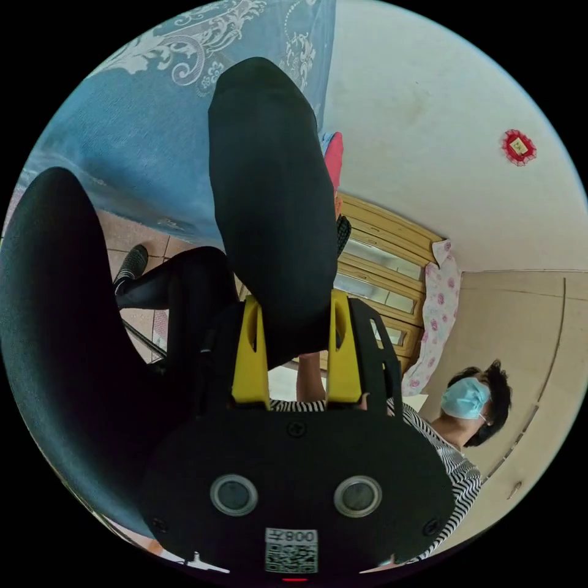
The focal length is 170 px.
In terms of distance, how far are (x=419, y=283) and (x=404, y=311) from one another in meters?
0.42

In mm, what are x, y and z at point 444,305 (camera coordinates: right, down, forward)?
(2002, 70, 1785)

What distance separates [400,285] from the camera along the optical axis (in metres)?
1.92

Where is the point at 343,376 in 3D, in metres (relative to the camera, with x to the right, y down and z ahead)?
(0.021, 0.033, 0.069)

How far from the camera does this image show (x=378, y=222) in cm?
179.6

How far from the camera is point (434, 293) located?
1.80 m

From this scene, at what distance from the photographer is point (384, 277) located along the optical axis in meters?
1.93

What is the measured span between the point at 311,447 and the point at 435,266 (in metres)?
2.56

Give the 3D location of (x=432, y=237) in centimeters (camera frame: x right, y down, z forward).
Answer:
(180.8, -83.1, 175.9)

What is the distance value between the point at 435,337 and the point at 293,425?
2504 millimetres

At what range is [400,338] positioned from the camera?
1.98 m

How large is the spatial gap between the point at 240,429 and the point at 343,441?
0.03m

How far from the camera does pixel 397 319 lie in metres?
1.96

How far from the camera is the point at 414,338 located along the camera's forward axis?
1.93m

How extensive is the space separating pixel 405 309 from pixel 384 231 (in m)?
1.02

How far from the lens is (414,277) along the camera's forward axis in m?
1.90

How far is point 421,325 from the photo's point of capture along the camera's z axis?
191.1cm
